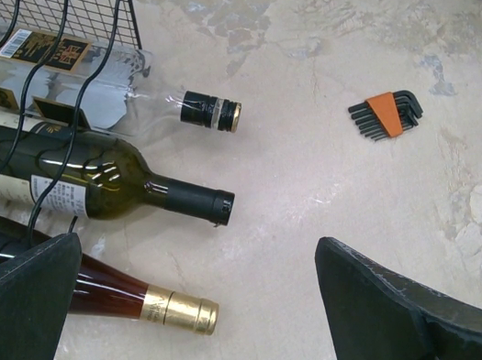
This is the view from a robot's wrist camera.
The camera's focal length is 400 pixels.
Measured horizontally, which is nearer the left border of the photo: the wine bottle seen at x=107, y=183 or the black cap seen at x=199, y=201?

the wine bottle

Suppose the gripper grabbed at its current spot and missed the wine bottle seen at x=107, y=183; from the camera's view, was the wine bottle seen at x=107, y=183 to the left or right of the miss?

left

